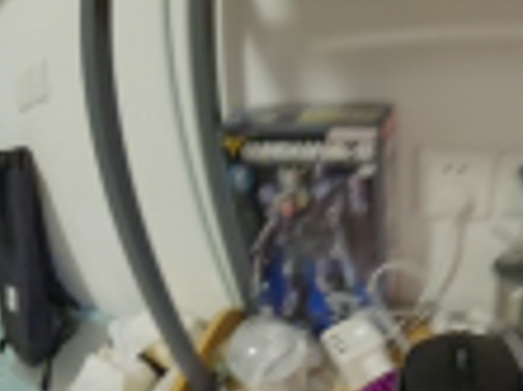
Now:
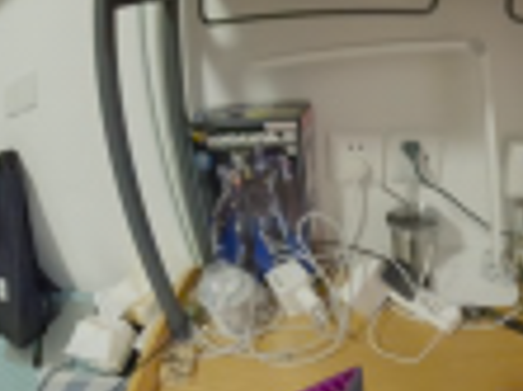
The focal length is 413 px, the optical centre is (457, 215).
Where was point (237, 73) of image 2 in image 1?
[293, 61]
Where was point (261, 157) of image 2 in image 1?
[322, 178]
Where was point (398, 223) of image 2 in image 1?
[507, 275]
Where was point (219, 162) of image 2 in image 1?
[262, 181]
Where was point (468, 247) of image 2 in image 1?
out of view
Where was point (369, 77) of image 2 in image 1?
[478, 75]
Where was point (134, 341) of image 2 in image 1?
[153, 388]
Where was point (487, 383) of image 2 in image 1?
out of view
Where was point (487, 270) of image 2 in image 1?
out of view
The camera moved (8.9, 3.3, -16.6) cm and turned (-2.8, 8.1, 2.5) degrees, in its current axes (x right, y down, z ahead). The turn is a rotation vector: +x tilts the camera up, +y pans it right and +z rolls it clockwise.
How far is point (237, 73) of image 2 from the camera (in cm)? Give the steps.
Same point in image 1: (293, 61)
Lens distortion: too large to triangulate
Depth by eye ≈ 56.0 cm
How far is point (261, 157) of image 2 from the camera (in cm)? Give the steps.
Same point in image 1: (322, 178)
Lens distortion: too large to triangulate
Depth by eye ≈ 55.8 cm
